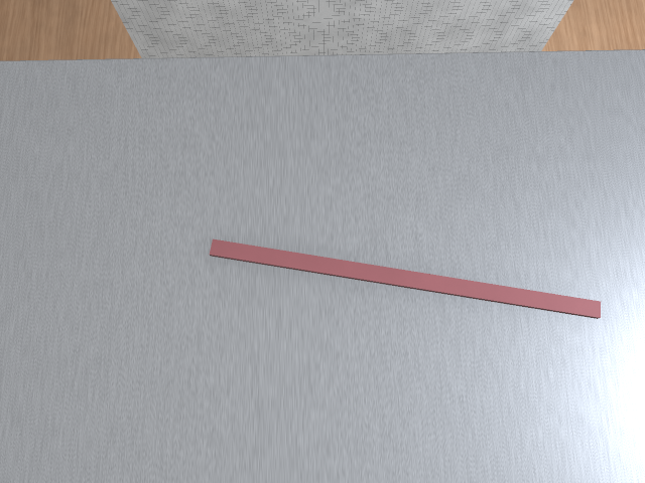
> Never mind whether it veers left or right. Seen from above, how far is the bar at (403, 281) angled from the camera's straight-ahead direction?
~81°
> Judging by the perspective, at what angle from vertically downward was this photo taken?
~16°
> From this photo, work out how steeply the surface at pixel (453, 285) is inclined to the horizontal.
~0°
